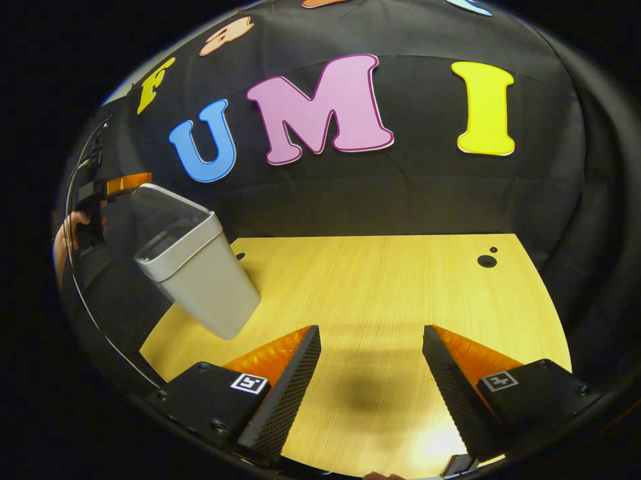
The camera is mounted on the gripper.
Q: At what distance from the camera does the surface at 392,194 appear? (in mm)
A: around 548mm
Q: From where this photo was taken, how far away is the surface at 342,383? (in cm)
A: around 30.5cm
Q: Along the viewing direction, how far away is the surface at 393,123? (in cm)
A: around 40.7cm
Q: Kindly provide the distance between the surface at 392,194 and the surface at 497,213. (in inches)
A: around 13.0in
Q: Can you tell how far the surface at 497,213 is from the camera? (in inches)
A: around 18.0in
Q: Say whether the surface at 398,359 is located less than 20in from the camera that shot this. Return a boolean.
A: true
